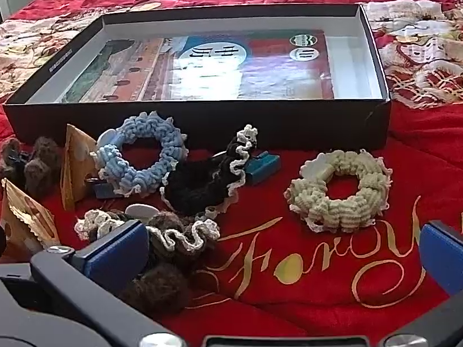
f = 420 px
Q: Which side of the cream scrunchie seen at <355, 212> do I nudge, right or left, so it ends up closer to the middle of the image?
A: right
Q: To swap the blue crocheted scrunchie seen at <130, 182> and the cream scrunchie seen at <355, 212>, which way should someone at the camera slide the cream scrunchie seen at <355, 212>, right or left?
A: left
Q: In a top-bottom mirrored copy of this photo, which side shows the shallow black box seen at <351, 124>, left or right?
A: right
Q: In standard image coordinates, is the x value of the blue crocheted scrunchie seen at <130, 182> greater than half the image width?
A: no
